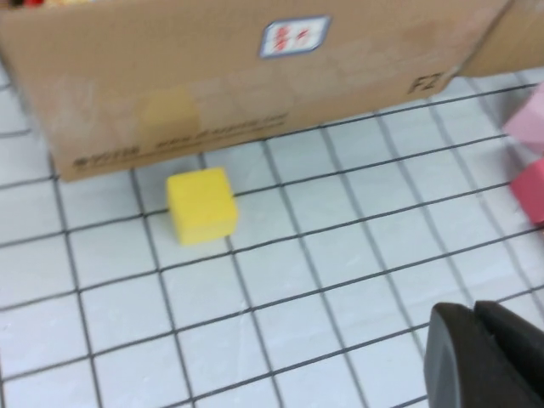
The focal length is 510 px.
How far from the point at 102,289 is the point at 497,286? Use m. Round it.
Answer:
0.27 metres
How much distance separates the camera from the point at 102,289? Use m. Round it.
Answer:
0.33 metres
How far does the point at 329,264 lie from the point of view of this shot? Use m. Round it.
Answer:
0.36 metres
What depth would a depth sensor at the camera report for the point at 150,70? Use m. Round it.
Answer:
0.27 metres
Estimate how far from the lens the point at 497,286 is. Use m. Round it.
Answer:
0.37 metres
